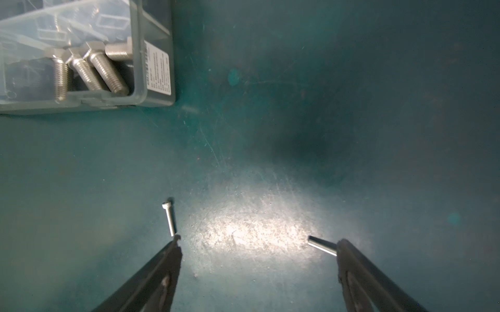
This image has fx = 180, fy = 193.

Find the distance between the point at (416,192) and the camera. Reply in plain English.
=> Estimated at 5.5 in.
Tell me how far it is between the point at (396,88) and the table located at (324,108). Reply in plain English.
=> My estimate is 2.1 in.
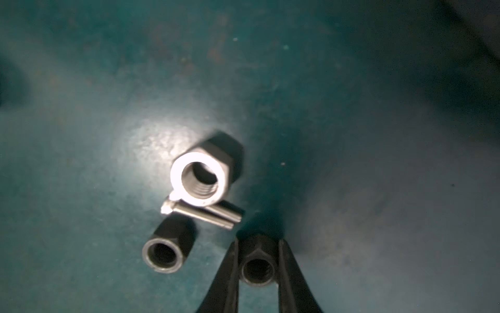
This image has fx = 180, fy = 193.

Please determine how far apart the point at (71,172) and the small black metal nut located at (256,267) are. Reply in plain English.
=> My estimate is 4.2 in.
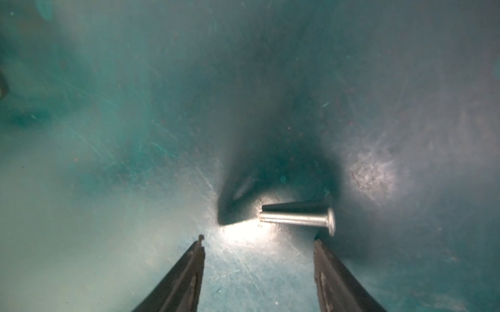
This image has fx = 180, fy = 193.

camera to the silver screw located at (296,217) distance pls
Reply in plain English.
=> 3.7 in, roughly.
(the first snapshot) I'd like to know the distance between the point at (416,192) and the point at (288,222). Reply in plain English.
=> 4.1 in
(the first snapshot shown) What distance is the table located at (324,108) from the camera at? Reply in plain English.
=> 6.0 in or so.
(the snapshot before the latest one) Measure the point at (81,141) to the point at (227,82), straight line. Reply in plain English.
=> Just about 3.1 in.
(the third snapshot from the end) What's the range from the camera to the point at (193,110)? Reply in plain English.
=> About 7.1 in from the camera.
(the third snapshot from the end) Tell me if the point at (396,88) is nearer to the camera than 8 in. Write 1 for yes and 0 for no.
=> 1
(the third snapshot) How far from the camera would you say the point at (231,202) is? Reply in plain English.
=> Roughly 4.0 in from the viewpoint.
